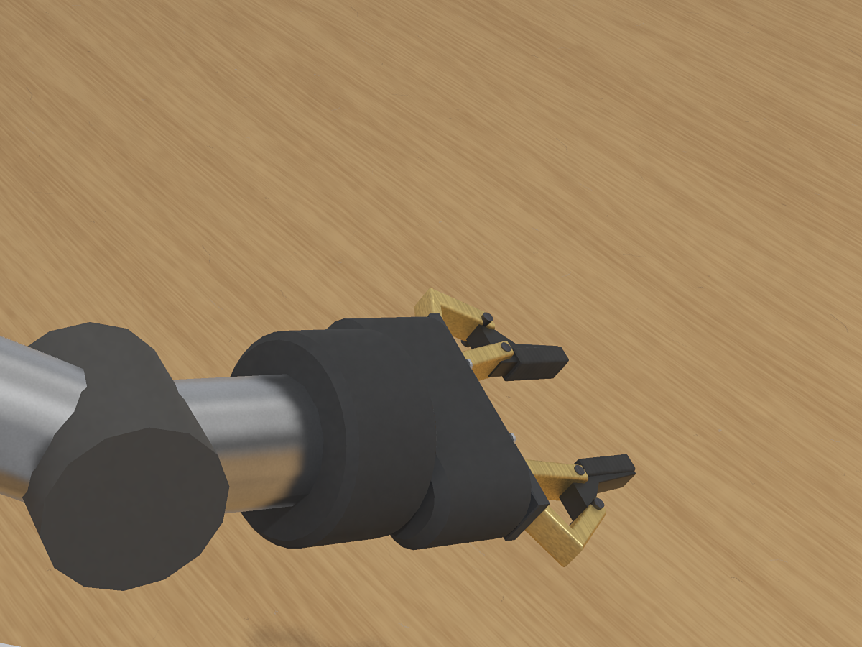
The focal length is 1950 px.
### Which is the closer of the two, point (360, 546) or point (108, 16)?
point (360, 546)

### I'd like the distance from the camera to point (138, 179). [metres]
1.6

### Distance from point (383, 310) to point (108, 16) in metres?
0.6

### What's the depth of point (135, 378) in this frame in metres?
0.6

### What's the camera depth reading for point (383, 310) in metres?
1.5

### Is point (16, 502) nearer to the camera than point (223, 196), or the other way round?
point (16, 502)

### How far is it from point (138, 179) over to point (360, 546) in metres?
0.5

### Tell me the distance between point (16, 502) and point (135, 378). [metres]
0.7

